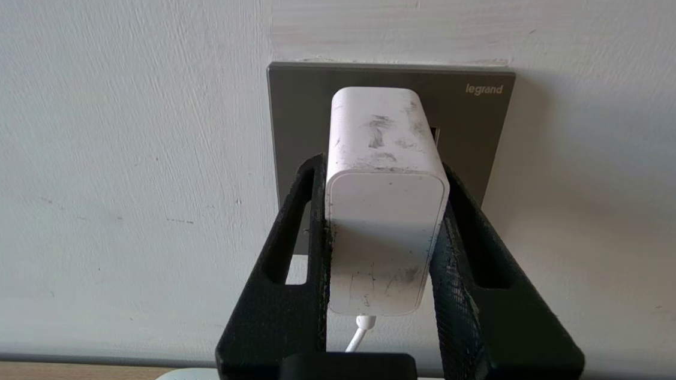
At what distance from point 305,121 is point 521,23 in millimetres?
87

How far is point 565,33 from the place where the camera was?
0.144m

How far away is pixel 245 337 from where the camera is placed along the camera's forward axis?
68 millimetres

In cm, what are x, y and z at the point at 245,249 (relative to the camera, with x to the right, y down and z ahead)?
(-4.7, 3.0, 20.0)

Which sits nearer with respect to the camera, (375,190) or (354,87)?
(375,190)

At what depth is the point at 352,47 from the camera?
14.7 cm

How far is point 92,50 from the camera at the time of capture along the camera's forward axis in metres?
0.149

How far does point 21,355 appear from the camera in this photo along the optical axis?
0.827ft

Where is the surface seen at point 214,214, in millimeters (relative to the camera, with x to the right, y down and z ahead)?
(-60, 12, 189)

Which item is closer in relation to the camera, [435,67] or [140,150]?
[435,67]

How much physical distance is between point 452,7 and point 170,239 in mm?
164

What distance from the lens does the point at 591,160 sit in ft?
0.566

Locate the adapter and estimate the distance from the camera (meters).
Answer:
[384,198], 0.096 meters

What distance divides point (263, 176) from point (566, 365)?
0.137 meters

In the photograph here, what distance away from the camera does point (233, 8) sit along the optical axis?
140 millimetres

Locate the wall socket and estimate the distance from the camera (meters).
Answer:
(479, 120), 0.151 meters

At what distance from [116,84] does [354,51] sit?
0.311 ft

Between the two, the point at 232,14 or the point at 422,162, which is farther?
the point at 232,14

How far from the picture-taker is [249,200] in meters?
0.184
